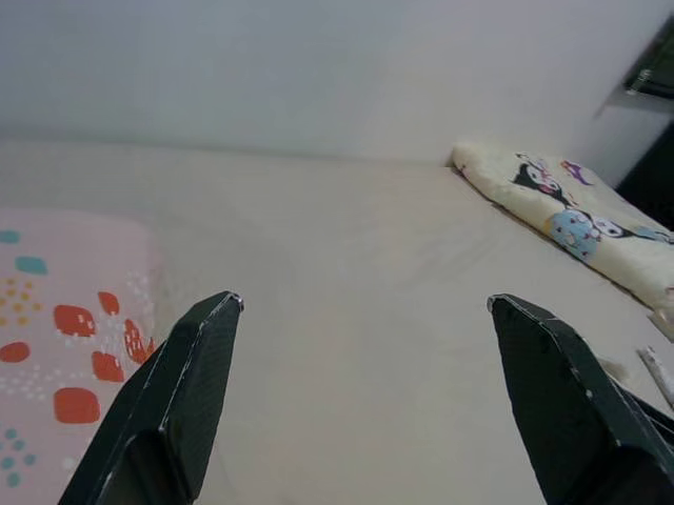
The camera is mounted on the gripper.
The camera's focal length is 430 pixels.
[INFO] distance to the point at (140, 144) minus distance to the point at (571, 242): -189 mm
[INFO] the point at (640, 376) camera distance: 788 mm
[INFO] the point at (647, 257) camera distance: 985 mm
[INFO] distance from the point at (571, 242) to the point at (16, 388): 1084 mm
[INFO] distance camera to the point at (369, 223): 876 mm
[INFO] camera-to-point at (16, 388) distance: 305 mm
